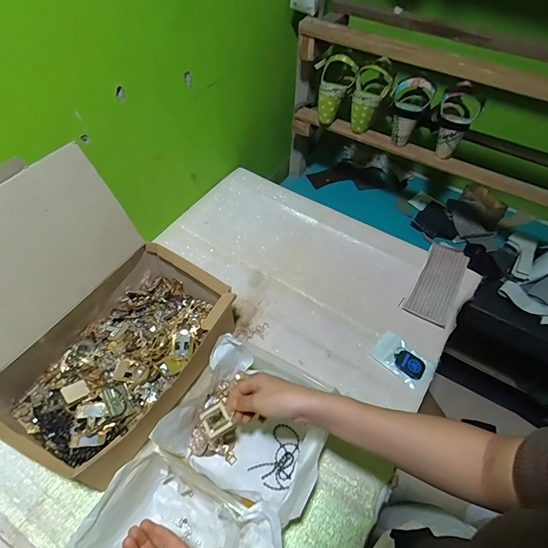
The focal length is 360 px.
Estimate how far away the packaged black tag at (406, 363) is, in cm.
64.3
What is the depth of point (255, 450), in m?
0.48
